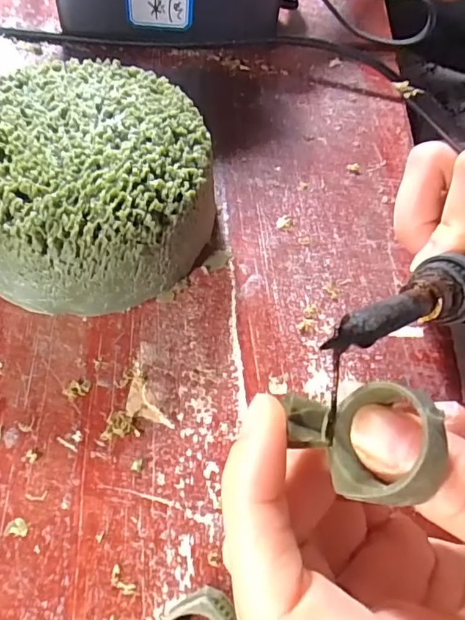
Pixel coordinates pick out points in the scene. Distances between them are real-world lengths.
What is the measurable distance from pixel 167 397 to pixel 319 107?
187mm

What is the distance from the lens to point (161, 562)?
156 mm

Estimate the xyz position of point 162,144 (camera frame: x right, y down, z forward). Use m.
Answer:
(-0.026, -0.063, 0.179)

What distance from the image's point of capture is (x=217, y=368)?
188mm

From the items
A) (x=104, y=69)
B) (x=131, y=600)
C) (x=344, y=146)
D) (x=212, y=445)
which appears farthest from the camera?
(x=344, y=146)

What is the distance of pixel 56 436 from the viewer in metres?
0.17

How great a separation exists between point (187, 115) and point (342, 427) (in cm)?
13.4

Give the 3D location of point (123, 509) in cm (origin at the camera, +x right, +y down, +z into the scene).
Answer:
(-3.5, 6.3, 16.1)

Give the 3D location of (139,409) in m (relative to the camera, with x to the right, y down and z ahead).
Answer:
(-0.034, 0.035, 0.178)

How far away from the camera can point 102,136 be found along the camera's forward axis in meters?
0.17

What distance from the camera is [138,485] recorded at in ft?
0.54

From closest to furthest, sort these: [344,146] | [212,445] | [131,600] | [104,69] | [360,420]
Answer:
[360,420] → [131,600] → [212,445] → [104,69] → [344,146]

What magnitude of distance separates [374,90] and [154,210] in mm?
186

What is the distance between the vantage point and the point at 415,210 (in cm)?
19.1

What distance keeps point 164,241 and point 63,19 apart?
0.19 metres

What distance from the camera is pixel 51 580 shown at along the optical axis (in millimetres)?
149

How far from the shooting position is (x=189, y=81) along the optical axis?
10.72 inches

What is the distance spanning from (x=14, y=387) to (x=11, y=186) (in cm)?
7.2

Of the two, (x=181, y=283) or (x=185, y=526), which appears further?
(x=181, y=283)

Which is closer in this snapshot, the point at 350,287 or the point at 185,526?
the point at 185,526

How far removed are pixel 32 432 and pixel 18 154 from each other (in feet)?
0.32

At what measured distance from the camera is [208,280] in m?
0.21

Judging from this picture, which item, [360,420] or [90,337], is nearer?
[360,420]
